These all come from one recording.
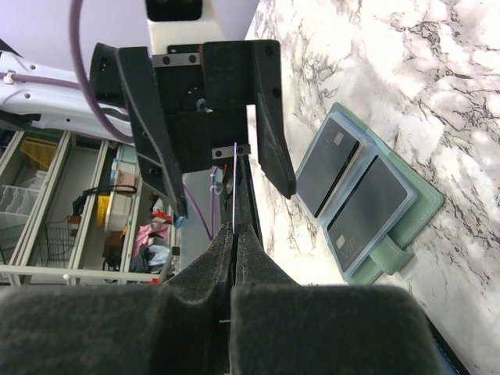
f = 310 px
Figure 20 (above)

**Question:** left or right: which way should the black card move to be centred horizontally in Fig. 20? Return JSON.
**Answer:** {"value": "left"}

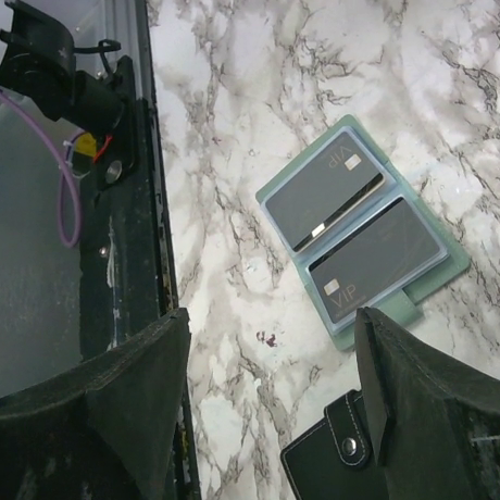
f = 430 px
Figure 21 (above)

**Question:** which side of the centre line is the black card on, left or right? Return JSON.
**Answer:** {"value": "right"}

